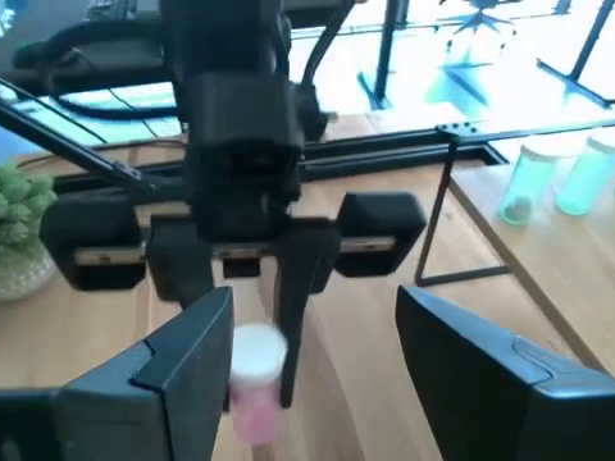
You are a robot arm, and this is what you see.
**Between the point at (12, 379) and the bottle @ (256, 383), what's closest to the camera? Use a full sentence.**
In the comparison between the point at (12, 379) and the bottle @ (256, 383), the closer to the camera is the bottle @ (256, 383).

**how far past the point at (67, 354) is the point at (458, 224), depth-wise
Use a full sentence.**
The distance from the camera to the point at (458, 224) exceeds that to the point at (67, 354) by 15.2 centimetres.

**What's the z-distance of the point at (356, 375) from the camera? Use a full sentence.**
The distance between the lens and the point at (356, 375) is 38.5 centimetres.

